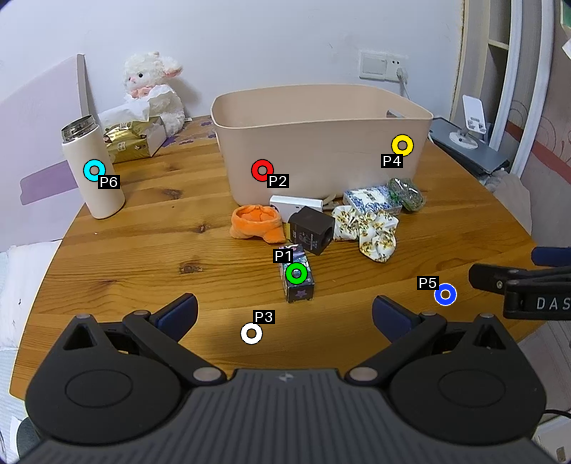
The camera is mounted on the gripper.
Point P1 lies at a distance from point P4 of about 21.9 centimetres.
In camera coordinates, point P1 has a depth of 23.4 centimetres.
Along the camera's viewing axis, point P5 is 23.3 centimetres out.
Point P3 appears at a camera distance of 21.6 centimetres.
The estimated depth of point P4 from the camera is 31.0 centimetres.
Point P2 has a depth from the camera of 29.0 centimetres.
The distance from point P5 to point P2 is 23.8 centimetres.
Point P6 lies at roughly 29.1 centimetres from the camera.
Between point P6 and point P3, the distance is 30.4 centimetres.
